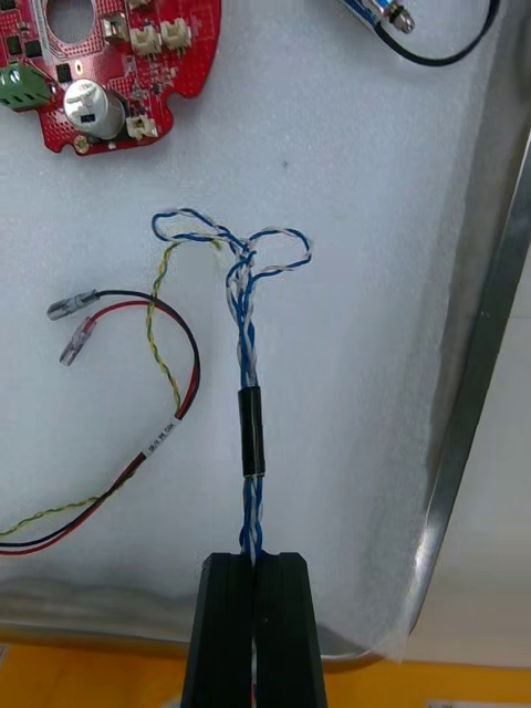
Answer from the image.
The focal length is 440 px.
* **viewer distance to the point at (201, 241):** 0.179 m
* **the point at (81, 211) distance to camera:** 0.176 m
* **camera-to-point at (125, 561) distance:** 0.217 m
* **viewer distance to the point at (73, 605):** 0.208 m
